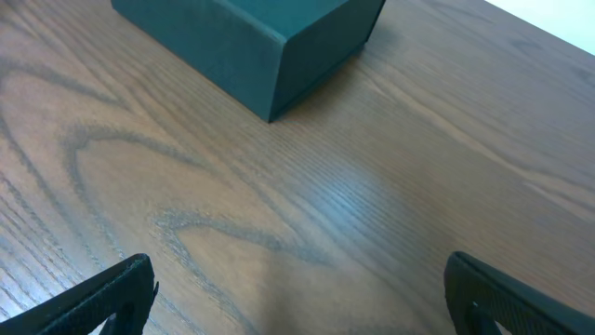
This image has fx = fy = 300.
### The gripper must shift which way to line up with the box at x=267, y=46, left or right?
left

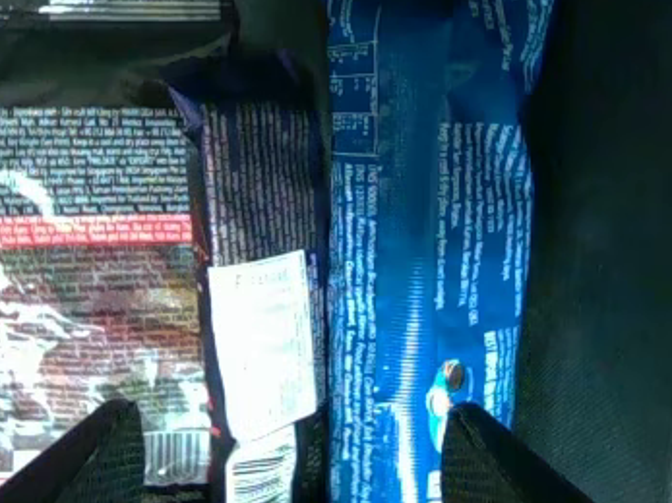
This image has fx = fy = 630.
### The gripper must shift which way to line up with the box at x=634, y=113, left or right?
right

